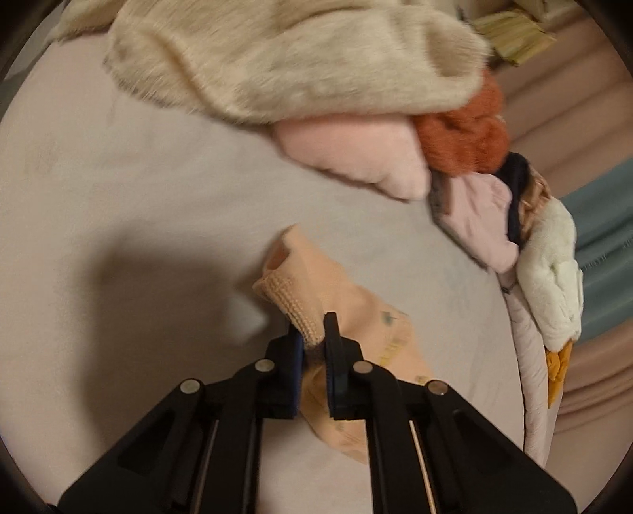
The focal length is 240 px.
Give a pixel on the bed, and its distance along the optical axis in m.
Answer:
[119, 206], 0.105 m

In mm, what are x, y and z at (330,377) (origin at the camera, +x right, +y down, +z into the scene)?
(4, 39, 73)

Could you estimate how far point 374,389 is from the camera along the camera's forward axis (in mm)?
63

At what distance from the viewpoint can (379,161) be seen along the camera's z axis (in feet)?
0.729

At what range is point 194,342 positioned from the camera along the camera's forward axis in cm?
10.9

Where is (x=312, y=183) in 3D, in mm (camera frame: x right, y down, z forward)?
(-4, -66, 204)

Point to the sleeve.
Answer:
[317,301]

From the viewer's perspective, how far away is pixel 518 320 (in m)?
0.451

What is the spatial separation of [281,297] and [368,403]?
57 mm

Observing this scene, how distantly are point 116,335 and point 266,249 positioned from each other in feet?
0.347

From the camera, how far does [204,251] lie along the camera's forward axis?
0.130 metres

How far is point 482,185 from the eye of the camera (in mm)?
388

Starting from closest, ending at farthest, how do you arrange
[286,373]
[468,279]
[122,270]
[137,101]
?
[286,373] < [122,270] < [137,101] < [468,279]

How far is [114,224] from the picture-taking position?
0.101 m

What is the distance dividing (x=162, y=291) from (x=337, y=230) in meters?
0.140

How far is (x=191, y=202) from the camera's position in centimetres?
13.5

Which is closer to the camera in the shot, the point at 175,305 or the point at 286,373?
the point at 286,373

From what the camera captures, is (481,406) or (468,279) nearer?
(481,406)

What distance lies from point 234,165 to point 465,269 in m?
0.365
